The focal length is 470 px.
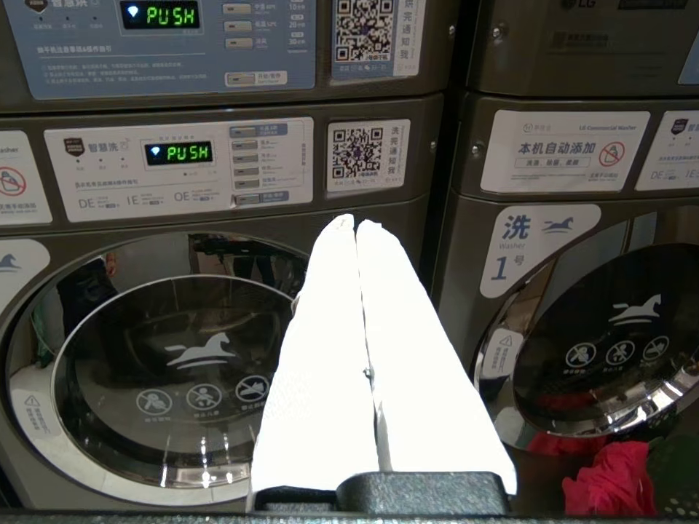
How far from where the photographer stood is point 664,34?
1.870 ft

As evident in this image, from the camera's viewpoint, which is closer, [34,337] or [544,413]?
[34,337]

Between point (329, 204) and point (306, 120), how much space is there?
4.49 inches

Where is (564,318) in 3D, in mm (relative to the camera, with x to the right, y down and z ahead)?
(352, 93, 814)

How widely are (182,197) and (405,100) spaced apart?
0.941 ft

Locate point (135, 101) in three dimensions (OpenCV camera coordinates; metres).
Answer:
(-0.221, -0.165, 0.474)

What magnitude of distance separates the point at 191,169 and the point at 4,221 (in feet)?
0.722

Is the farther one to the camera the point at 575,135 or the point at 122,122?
the point at 575,135

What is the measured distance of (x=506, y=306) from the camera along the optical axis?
766 millimetres

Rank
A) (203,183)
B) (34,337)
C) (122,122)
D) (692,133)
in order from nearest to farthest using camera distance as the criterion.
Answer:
(122,122), (203,183), (34,337), (692,133)

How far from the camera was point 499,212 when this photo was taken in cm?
67.0

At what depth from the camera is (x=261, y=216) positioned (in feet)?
1.931

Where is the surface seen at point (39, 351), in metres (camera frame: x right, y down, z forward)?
(-0.425, 0.123, 0.617)

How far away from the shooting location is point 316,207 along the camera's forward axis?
0.607 m

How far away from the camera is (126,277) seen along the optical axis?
0.592 m

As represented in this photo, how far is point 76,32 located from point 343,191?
333 mm

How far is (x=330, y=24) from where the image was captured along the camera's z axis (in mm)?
498

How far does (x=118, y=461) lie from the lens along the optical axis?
2.494 feet

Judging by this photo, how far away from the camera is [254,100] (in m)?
0.510

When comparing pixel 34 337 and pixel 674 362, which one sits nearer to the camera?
pixel 34 337

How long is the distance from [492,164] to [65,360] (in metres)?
0.641

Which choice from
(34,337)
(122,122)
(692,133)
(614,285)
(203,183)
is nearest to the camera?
(122,122)

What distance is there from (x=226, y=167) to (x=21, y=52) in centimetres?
22.1
